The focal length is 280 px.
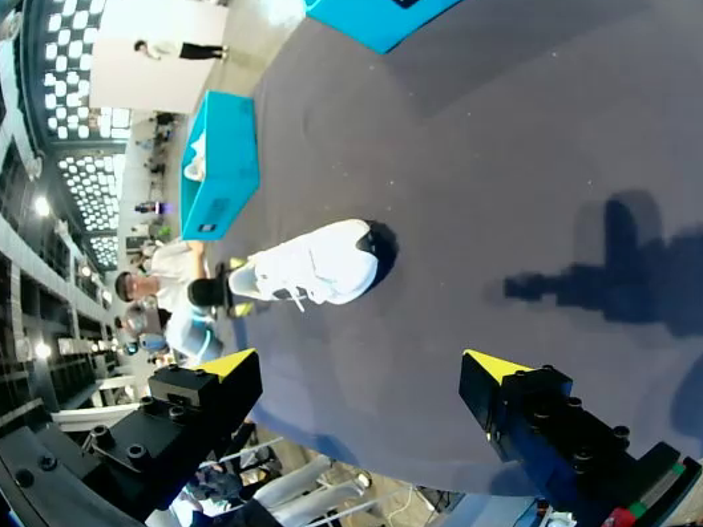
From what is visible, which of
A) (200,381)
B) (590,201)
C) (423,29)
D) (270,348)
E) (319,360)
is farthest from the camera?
(270,348)

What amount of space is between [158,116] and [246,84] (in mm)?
5285

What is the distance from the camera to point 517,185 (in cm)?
23.0

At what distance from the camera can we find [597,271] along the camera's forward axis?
0.583 ft

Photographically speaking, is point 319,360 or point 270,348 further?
point 270,348

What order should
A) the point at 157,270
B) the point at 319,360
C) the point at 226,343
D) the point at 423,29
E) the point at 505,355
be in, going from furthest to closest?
1. the point at 157,270
2. the point at 226,343
3. the point at 319,360
4. the point at 423,29
5. the point at 505,355

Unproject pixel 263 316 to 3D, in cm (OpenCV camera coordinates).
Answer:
(-21.4, 13.0, 65.0)

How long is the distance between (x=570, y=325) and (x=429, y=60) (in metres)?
0.346

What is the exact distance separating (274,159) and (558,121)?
53.4 centimetres

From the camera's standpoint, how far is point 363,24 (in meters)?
0.264

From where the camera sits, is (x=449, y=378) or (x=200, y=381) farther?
(x=449, y=378)

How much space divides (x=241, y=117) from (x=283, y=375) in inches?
25.92

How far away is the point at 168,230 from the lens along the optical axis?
6504 mm

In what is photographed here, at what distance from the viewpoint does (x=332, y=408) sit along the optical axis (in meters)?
0.478

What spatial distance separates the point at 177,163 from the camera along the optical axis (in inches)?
232.54

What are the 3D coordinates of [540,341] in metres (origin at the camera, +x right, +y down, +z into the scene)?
(0.184, 0.079, 0.222)

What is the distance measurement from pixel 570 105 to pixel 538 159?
0.070 metres

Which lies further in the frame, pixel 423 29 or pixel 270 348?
pixel 270 348

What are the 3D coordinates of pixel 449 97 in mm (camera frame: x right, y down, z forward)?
(113, -192, 268)

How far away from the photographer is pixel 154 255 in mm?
1591

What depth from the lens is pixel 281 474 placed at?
2.826 metres

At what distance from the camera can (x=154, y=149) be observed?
6181mm

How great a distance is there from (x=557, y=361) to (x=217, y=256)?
3.230ft
